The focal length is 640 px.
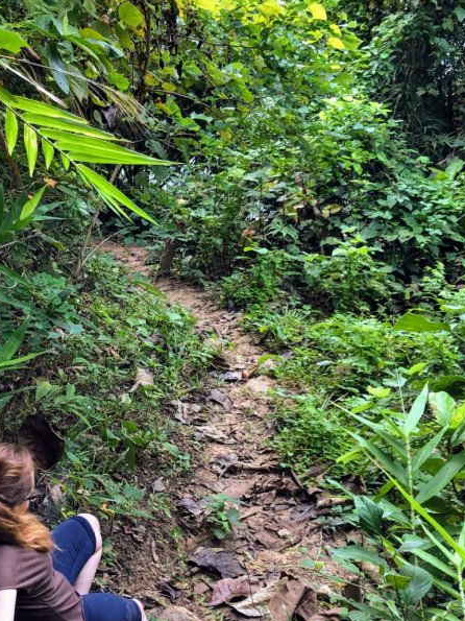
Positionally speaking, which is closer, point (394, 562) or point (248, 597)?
point (394, 562)

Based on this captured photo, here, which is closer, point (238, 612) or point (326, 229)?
point (238, 612)

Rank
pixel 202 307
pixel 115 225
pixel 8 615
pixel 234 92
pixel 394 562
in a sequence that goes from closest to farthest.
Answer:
pixel 8 615 → pixel 394 562 → pixel 234 92 → pixel 202 307 → pixel 115 225

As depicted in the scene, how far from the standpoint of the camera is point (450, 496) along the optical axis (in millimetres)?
2460

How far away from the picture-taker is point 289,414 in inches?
170

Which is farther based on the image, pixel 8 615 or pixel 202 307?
pixel 202 307

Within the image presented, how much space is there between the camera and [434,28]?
8.10m

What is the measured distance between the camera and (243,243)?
22.2 feet

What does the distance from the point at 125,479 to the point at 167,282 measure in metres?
3.67

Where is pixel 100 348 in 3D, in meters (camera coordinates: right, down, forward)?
(-0.80, 0.23, 3.80)

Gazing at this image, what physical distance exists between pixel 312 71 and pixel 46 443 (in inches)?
111

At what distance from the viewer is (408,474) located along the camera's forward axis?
2182 mm

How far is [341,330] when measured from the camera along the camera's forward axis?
5149 millimetres

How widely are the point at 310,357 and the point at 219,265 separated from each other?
84.8 inches

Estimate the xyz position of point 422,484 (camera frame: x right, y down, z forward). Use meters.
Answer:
(0.63, 0.58, 2.19)

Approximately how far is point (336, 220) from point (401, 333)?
90.9 inches

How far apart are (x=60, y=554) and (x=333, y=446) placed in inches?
80.0

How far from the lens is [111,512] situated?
10.1ft

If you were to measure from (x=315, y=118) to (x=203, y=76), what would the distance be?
9.84 feet

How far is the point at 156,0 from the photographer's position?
3042 mm

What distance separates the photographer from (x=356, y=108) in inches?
277

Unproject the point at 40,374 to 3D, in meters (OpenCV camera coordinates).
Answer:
(-0.97, 0.32, 3.15)

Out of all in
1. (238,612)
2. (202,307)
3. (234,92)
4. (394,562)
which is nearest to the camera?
(394,562)
